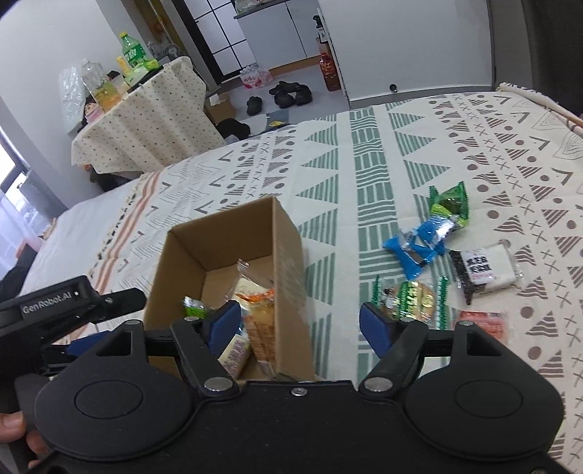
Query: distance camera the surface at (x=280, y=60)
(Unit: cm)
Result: 220.2 cm
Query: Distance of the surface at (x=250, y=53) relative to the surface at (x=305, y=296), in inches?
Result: 124.2 in
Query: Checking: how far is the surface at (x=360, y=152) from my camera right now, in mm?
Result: 448 mm
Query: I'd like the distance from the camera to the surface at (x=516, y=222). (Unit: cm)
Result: 26.2 cm
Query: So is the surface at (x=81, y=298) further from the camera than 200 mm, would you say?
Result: nope
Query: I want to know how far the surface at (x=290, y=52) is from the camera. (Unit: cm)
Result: 212.6 cm
